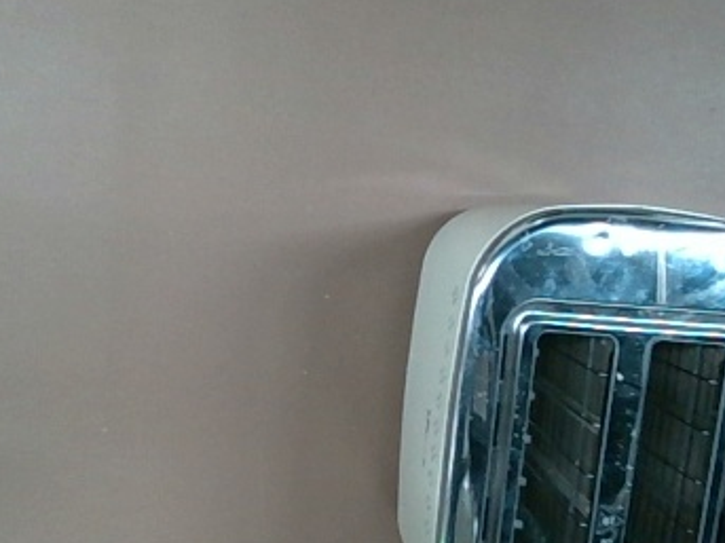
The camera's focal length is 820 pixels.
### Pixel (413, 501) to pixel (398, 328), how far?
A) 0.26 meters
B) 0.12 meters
B) 0.12 meters

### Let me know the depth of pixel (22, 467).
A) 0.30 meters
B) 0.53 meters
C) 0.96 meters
B) 0.53 meters

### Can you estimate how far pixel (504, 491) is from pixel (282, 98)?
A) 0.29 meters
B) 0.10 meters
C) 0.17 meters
A) 0.29 meters

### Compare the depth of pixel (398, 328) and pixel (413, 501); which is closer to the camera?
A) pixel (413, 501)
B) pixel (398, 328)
A) pixel (413, 501)

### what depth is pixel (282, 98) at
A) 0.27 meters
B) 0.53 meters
B) 0.53 meters

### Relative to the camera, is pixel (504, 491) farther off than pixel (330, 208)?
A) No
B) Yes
A) No

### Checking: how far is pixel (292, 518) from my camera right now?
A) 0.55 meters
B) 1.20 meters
A) 0.55 meters

